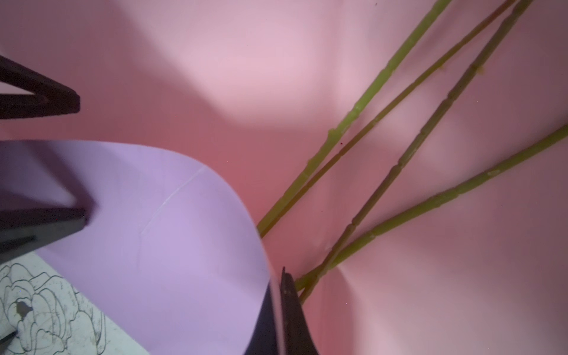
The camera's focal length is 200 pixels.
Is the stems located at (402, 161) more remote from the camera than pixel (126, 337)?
No.

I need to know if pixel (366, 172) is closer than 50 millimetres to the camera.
No.

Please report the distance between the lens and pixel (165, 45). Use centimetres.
The distance from the camera to pixel (165, 45) is 12.5 centimetres.

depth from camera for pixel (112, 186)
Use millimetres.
The camera sees pixel (112, 186) at a depth of 97 millimetres.

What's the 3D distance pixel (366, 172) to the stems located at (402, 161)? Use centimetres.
The actual distance between pixel (366, 172) and the stems located at (402, 161) is close to 2.1 centimetres.

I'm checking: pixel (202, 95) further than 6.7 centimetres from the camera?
Yes.

